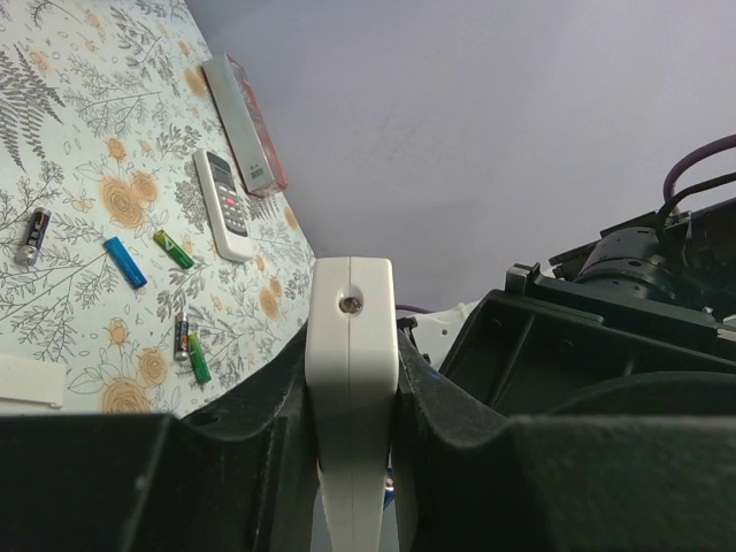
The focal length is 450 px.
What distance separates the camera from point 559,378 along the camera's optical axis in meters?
0.173

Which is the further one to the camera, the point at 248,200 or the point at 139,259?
the point at 248,200

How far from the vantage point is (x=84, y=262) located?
0.318 m

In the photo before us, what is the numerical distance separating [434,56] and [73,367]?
24.92 inches

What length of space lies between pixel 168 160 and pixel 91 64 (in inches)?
4.09

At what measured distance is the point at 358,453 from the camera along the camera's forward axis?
0.386ft

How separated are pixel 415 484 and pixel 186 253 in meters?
0.406

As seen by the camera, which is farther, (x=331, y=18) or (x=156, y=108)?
(x=331, y=18)

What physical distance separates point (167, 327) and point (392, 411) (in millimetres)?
318

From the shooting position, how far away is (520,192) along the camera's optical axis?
0.737 meters

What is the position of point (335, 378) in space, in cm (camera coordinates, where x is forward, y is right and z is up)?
(9.6, -0.5, -2.1)

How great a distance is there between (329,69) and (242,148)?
21.4cm

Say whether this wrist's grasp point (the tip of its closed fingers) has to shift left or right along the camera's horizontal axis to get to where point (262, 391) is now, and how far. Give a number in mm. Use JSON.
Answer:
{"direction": "left", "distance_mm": 18}

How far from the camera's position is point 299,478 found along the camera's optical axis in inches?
3.56

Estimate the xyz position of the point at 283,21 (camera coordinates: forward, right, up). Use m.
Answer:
(0.687, -0.116, 0.398)

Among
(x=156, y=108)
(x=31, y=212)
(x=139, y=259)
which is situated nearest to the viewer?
(x=31, y=212)

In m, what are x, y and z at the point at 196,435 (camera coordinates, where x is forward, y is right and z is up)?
(0.041, -0.015, -0.014)

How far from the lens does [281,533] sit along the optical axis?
73mm

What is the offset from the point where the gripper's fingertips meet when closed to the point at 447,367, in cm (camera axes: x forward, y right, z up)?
(3.2, 3.7, -1.7)

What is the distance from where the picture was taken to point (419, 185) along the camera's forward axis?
2.470ft

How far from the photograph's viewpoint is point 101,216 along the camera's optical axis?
0.350 metres

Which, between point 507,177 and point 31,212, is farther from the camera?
point 507,177

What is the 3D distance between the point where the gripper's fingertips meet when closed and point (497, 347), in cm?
7.4

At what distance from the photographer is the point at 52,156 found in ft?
1.070

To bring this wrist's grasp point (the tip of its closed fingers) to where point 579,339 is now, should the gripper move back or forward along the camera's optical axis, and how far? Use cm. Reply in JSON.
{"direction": "forward", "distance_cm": 2.8}

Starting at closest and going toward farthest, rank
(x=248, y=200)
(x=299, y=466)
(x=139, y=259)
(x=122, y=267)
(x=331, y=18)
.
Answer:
1. (x=299, y=466)
2. (x=122, y=267)
3. (x=139, y=259)
4. (x=248, y=200)
5. (x=331, y=18)

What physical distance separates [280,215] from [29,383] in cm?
47.9
